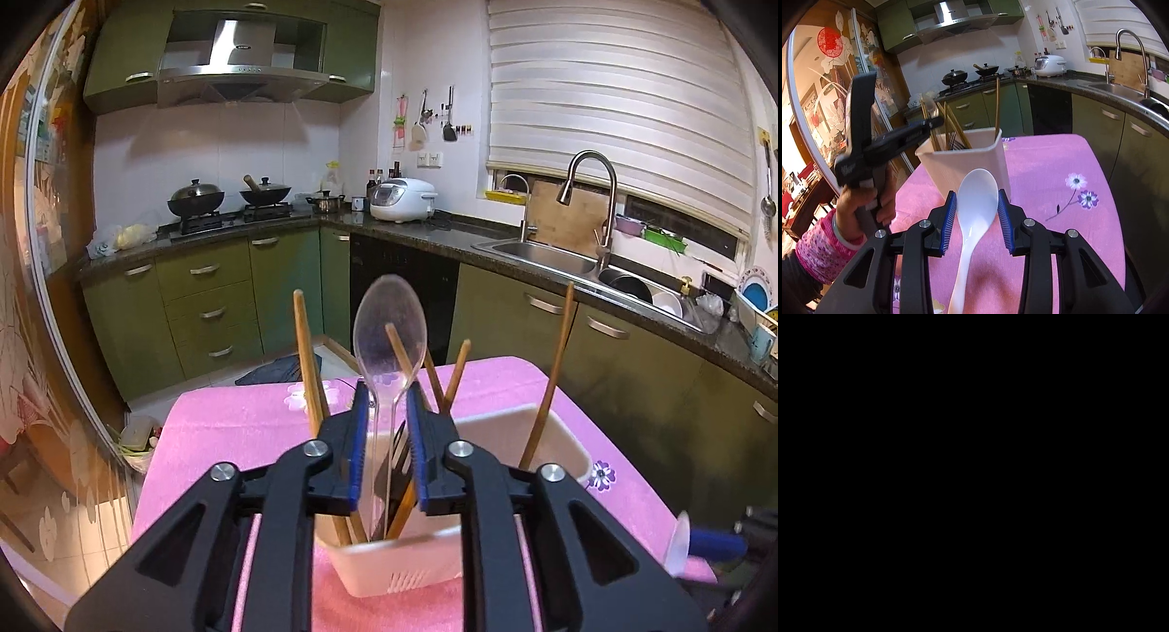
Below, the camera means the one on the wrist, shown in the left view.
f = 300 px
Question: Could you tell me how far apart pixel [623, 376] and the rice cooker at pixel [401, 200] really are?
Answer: ~44.1 inches

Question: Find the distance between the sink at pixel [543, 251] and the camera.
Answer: ~38.8 inches

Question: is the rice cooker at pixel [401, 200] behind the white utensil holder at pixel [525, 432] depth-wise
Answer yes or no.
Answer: yes

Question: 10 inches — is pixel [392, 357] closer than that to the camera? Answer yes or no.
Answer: yes

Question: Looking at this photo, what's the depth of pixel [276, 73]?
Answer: ~41.3 inches

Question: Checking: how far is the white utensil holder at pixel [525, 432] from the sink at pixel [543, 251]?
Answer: ~39.9 inches

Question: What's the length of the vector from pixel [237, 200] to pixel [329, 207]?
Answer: ~23.4 inches

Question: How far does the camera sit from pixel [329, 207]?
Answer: ~68.2 inches

